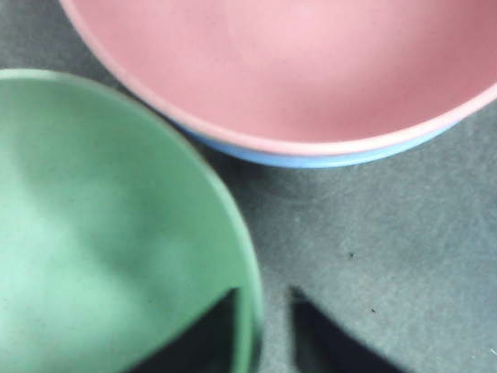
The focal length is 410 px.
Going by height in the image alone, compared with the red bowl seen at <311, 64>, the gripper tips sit lower.
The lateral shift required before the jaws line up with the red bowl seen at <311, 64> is 2.1 centimeters to the right.
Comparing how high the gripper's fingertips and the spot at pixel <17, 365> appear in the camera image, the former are higher.
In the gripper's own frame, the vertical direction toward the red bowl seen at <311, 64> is up.
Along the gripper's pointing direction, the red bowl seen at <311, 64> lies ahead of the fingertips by 9.3 centimeters.
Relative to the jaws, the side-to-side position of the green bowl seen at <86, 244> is 8.6 centimeters to the left.
